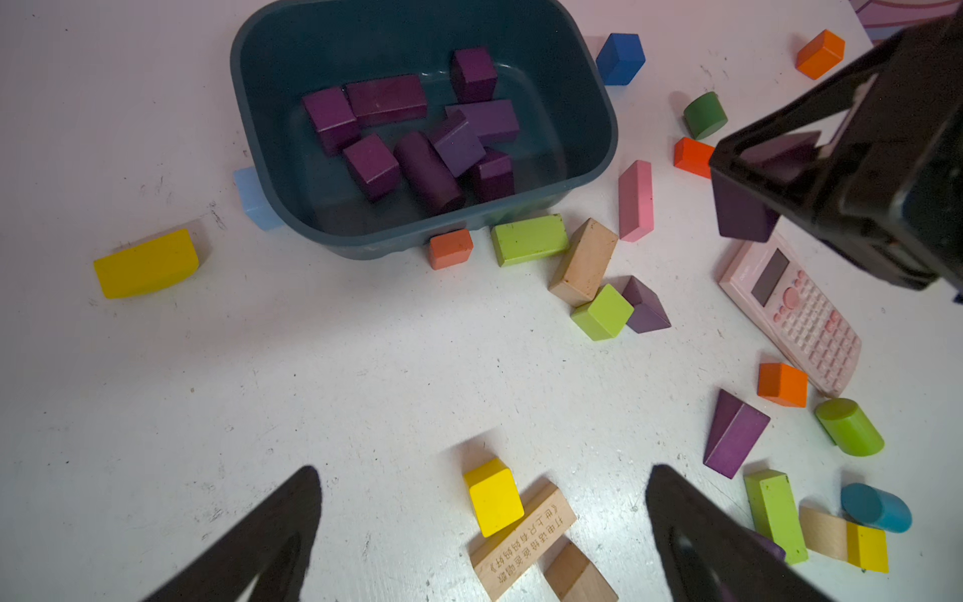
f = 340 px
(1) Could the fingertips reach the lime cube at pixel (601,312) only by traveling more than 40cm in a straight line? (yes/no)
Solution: no
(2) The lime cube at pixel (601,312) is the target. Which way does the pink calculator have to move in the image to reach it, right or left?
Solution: left
